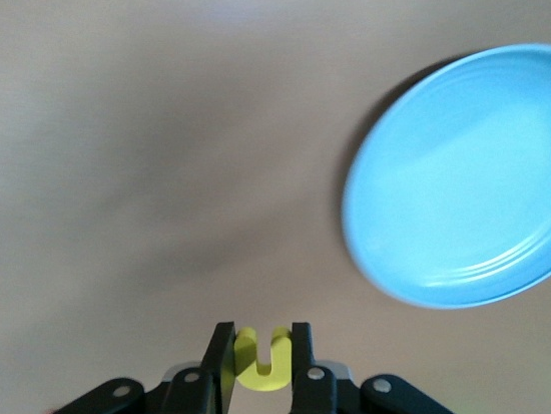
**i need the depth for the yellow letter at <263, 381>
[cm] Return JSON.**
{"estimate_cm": 15.3}

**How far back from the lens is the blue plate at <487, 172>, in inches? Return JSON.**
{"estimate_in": 10.8}

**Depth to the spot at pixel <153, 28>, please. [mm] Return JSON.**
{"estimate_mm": 226}

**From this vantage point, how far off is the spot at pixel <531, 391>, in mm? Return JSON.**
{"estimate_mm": 408}

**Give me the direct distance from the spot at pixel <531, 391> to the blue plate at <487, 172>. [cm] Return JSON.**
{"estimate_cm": 28.7}

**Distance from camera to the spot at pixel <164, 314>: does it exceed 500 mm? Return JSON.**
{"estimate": false}

